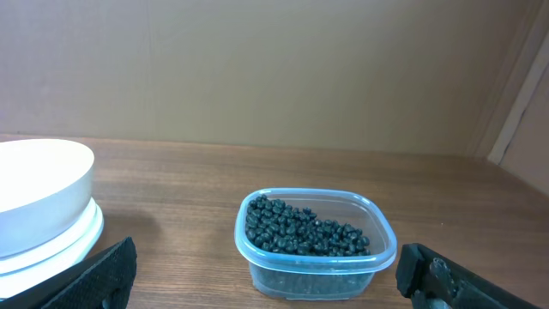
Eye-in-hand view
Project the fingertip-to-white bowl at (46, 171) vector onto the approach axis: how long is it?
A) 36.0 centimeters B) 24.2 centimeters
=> B
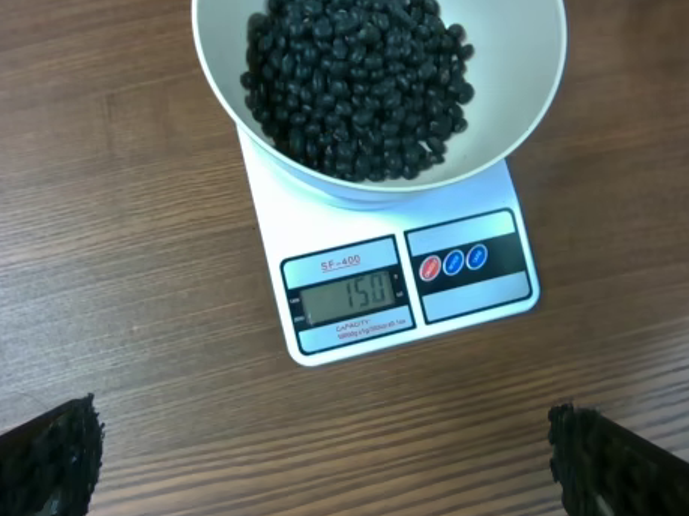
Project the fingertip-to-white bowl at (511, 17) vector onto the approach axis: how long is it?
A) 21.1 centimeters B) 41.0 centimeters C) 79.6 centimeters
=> A
